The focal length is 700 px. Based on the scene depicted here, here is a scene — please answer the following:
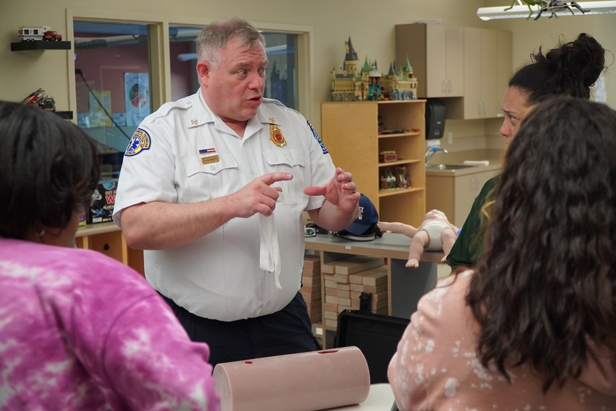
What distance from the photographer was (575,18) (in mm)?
7730

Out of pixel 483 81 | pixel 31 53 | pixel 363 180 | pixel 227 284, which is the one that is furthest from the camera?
pixel 483 81

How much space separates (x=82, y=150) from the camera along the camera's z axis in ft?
3.18

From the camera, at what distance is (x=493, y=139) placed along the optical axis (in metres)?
8.60

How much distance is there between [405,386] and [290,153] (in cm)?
134

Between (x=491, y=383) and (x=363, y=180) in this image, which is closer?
(x=491, y=383)

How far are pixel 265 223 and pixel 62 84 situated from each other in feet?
9.98

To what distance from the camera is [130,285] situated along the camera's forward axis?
88 cm

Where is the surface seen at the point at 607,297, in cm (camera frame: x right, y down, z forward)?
(39, 12, 90)

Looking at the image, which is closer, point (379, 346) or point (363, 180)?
point (379, 346)

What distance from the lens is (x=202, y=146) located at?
7.07ft

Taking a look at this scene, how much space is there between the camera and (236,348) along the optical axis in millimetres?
2082

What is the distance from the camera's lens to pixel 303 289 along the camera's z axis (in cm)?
396

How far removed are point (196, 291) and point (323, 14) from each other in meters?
4.80

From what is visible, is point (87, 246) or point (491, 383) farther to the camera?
point (87, 246)

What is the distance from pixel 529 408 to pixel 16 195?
75 centimetres

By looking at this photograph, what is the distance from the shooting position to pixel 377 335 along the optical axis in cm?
335

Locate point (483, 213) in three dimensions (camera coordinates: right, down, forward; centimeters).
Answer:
(31, 1, 123)

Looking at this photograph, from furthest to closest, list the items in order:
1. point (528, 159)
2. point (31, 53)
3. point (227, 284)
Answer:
point (31, 53) > point (227, 284) > point (528, 159)

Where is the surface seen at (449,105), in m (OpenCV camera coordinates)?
(1.55, -1.09, 7.63)

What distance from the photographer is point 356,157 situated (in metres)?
6.32

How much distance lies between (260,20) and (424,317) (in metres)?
5.15

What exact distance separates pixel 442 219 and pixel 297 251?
148cm
